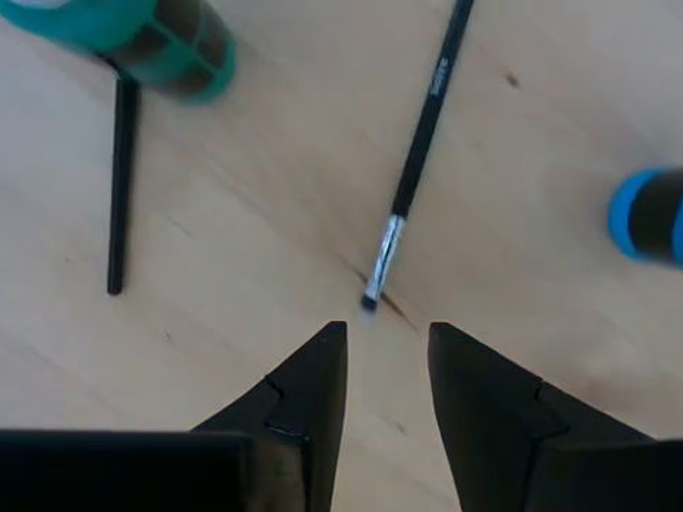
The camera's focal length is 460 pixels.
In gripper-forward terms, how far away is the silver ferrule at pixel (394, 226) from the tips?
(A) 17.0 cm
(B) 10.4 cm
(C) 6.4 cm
(C)

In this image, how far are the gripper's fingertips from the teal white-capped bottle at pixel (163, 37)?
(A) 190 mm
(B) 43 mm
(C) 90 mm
(C)

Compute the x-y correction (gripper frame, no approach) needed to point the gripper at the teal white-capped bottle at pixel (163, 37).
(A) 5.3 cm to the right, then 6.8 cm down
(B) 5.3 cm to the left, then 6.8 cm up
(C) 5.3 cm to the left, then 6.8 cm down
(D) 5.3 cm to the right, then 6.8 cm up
(B)

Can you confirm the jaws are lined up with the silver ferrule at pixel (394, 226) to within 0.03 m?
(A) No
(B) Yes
(B)

